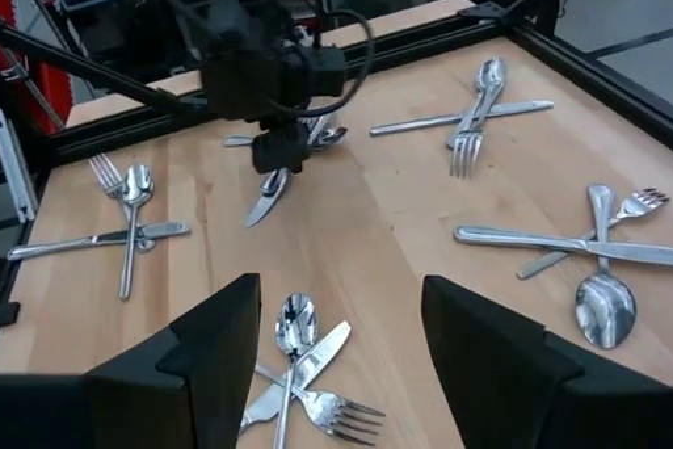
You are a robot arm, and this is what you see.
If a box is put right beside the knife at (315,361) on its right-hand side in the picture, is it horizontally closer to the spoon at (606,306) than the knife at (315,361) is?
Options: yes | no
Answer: yes
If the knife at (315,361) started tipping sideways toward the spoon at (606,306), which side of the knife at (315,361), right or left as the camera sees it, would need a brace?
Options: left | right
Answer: right
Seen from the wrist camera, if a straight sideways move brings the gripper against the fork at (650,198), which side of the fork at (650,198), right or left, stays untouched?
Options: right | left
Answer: right
